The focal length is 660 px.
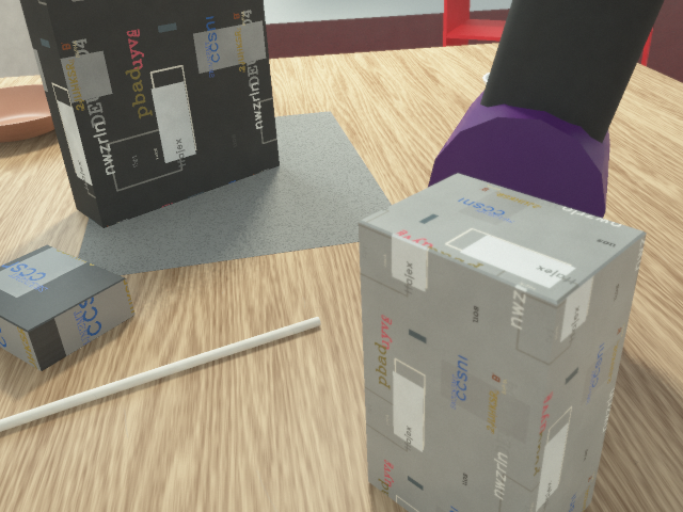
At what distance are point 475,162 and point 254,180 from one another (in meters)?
0.364

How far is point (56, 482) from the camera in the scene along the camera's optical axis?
1.108 feet

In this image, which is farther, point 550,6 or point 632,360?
point 632,360

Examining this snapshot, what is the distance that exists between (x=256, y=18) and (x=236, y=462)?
0.424m

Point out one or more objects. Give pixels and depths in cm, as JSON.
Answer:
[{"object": "box", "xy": [44, 305], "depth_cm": 42.4}]

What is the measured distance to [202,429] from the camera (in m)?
0.365

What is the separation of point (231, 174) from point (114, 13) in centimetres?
18.3

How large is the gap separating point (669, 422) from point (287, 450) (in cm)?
20.5

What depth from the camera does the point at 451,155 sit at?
33.5 centimetres

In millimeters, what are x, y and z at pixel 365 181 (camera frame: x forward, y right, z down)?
(647, 24, -72)

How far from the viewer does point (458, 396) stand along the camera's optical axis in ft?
0.823

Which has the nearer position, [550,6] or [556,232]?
[556,232]

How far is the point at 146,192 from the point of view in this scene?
600 millimetres

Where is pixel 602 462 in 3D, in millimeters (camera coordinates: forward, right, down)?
(329, 131, 104)

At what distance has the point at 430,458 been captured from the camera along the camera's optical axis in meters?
0.280

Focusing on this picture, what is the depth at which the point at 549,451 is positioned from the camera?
0.788ft

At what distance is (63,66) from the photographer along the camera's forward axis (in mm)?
515
